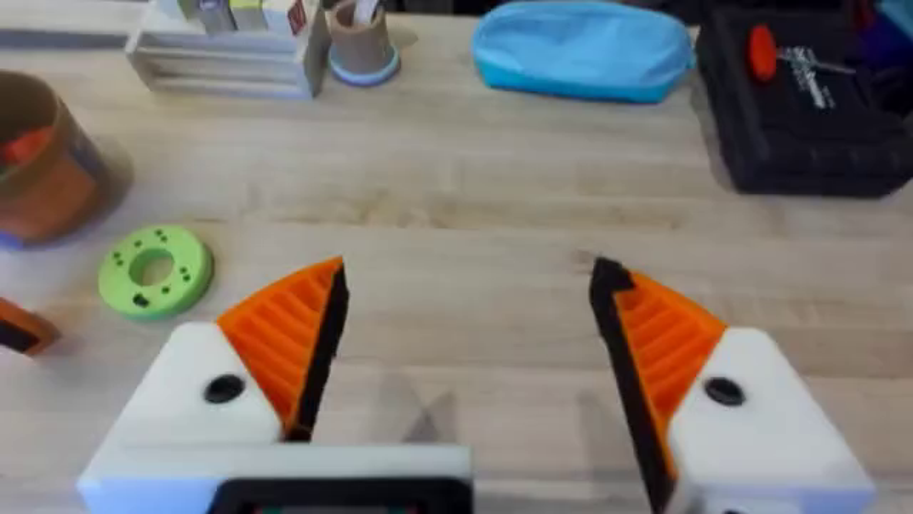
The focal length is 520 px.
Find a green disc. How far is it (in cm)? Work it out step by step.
Position in the image: (144, 300)
Edges: (100, 272), (211, 272)
Apparent span = 211 - 100 = 111 px
True span ≈ 9.2 cm
Depth = focal length × true span / apparent span = 520 × 9.2 / 111 = 43.1 cm
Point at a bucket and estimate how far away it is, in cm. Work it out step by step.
Position in the image: (52, 183)
Edges: (54, 92), (54, 237)
Apparent span = 237 - 92 = 145 px
True span ≈ 12.8 cm
Depth = focal length × true span / apparent span = 520 × 12.8 / 145 = 45.9 cm
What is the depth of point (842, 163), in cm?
50.2
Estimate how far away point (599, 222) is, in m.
0.520
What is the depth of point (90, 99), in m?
0.568
